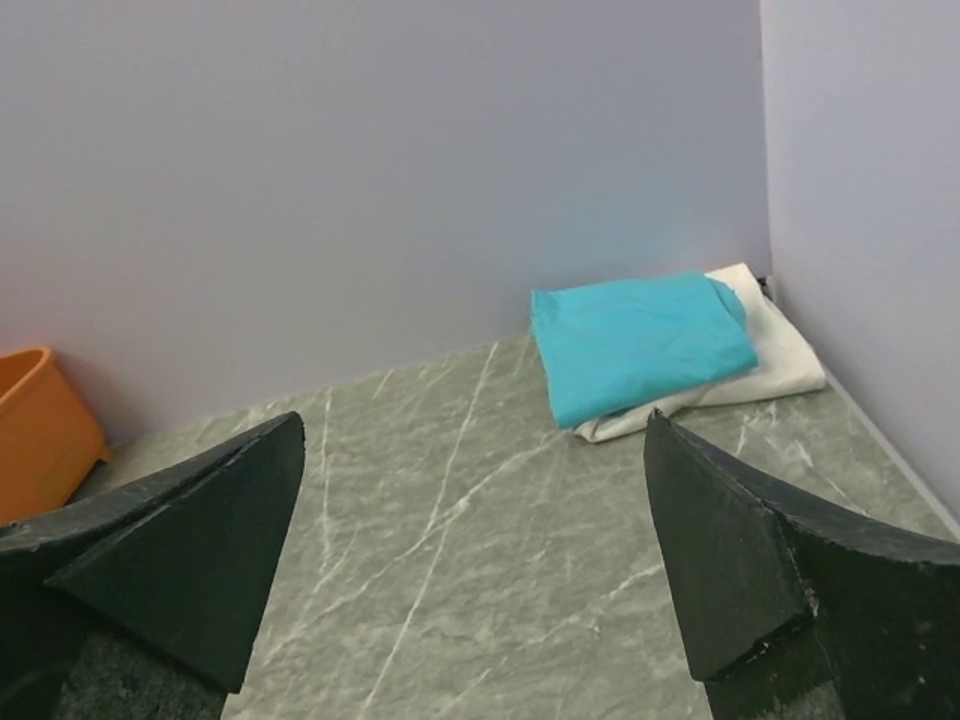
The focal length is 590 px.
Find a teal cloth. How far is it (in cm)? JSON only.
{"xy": [624, 344], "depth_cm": 60.6}
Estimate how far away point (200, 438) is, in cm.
81.0
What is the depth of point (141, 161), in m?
0.658
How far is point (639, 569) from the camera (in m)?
0.460
